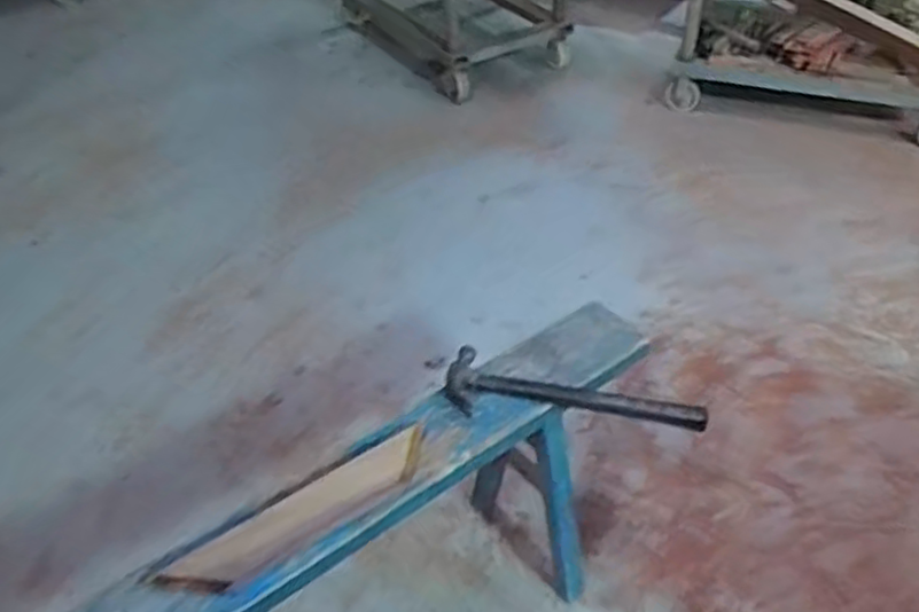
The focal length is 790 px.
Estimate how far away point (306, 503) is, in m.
1.053
